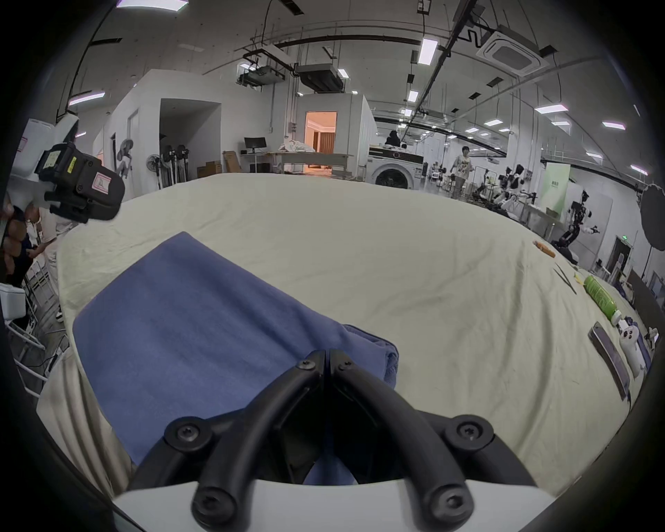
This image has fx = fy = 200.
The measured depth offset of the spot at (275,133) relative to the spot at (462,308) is 5351 millimetres.
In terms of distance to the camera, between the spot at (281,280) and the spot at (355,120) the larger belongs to the spot at (355,120).
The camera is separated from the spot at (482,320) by 167 millimetres.
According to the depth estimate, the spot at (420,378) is 120 millimetres from the camera.
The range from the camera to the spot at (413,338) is 152 millimetres.
